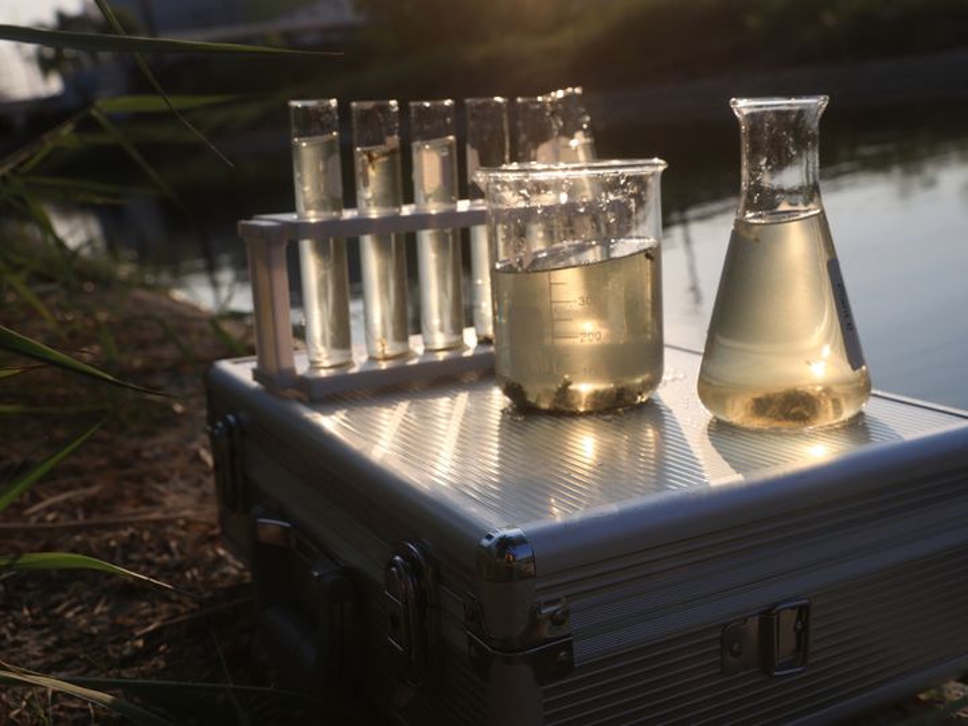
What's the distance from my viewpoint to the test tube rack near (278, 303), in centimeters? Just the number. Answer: 95
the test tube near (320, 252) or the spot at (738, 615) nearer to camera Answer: spot at (738, 615)
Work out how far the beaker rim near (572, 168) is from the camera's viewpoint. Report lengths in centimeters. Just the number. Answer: 87
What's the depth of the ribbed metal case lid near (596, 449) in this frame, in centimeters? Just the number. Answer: 84
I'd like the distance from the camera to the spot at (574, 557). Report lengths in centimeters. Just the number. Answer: 74
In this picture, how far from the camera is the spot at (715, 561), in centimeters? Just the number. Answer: 78
